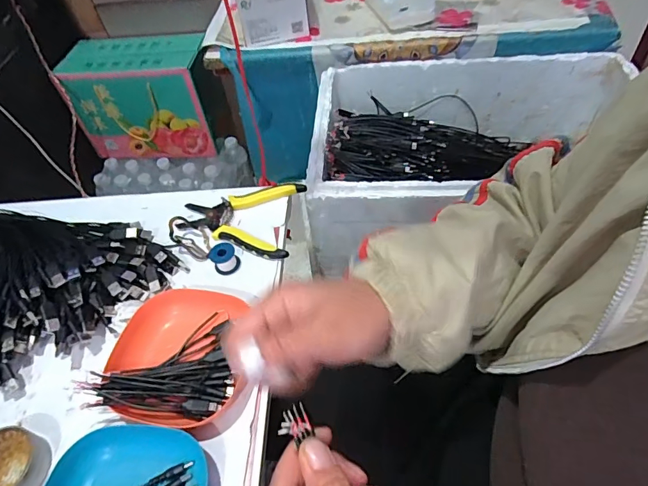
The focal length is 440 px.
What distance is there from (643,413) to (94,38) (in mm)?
1237

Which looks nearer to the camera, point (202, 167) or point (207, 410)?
point (207, 410)

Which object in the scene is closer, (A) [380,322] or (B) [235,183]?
(A) [380,322]

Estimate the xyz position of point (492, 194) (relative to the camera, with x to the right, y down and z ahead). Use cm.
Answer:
(14.8, -4.2, 39.4)

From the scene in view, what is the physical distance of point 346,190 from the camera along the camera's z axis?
2.004 feet

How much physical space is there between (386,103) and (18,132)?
27.79 inches

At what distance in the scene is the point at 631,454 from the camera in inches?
8.25

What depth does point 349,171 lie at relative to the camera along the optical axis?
25.66 inches

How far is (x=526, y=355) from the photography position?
29.5 centimetres

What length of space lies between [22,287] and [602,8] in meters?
0.979

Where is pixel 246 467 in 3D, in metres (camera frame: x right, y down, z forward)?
(-0.068, 0.196, 0.382)

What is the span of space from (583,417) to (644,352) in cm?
4.9

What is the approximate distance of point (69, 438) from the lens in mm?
412

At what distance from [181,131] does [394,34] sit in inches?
21.10

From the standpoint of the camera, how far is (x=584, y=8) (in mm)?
794

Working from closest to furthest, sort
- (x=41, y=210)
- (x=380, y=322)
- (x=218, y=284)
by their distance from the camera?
(x=380, y=322), (x=218, y=284), (x=41, y=210)

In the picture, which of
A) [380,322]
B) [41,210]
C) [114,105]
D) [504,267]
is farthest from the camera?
[114,105]

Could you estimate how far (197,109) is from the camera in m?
1.001

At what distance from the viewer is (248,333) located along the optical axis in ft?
0.880

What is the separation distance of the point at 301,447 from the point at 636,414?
0.542ft

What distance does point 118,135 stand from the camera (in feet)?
3.541

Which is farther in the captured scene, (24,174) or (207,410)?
(24,174)

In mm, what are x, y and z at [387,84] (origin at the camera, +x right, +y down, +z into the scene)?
(115, -288, 810)
